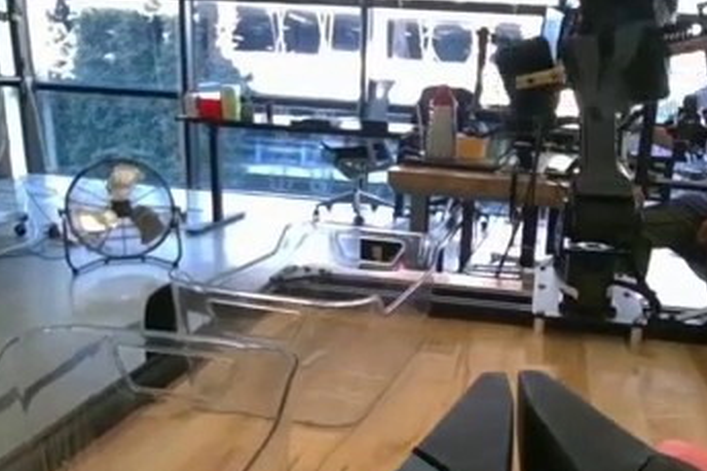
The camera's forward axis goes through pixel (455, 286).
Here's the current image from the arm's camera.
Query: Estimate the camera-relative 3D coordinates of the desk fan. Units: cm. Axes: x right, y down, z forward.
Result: (-202.9, -43.3, 399.4)
